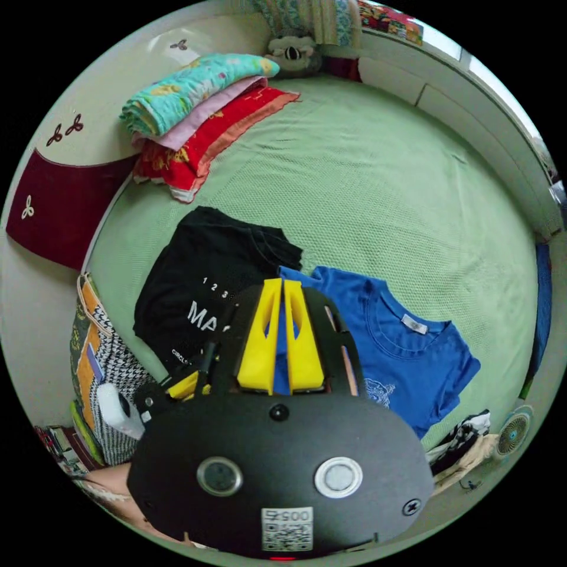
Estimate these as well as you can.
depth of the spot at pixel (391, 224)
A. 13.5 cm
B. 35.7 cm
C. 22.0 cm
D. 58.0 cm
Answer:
B
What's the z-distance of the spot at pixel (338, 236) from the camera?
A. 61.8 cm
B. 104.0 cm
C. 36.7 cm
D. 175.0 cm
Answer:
C
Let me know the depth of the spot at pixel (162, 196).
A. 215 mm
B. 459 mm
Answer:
B
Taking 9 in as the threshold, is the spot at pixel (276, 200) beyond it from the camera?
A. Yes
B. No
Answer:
A
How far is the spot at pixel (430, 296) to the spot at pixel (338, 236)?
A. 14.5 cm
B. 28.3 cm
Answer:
B
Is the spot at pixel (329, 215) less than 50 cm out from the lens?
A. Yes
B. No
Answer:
A
